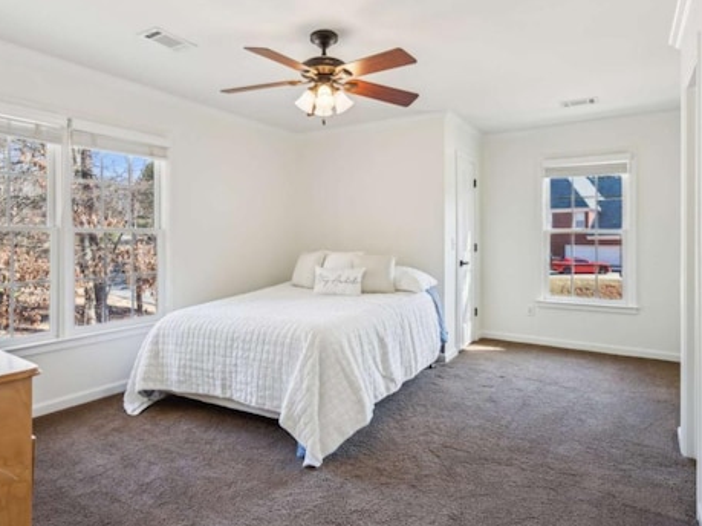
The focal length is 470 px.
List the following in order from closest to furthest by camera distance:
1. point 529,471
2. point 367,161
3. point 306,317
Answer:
point 529,471, point 306,317, point 367,161

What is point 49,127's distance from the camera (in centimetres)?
316

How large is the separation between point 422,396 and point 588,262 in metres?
2.65

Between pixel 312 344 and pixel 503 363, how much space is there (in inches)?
100

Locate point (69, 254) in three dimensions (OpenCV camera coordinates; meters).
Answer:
(-2.04, -0.06, 3.34)

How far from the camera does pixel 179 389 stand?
323 cm

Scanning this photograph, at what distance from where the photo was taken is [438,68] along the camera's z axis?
10.9 feet

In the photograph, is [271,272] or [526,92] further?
[271,272]

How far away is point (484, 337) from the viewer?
18.5 ft

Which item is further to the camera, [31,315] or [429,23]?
[31,315]

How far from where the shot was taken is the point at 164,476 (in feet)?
8.13

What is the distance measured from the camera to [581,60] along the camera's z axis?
3211 millimetres

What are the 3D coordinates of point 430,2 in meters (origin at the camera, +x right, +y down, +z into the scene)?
(0.41, -1.36, 2.36)

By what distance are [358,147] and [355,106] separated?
76 cm

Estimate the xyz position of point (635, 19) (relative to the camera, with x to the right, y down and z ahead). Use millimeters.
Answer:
(1605, -1379, 2587)

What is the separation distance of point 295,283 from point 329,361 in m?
1.99

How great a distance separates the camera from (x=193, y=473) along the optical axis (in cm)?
251

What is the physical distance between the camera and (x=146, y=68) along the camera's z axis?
3.28 m

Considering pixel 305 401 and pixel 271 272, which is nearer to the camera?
pixel 305 401

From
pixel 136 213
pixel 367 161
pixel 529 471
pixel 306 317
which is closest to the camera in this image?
pixel 529 471

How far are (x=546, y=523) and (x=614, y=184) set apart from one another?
12.8ft

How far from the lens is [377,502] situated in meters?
2.28

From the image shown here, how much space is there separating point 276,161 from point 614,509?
14.0 ft
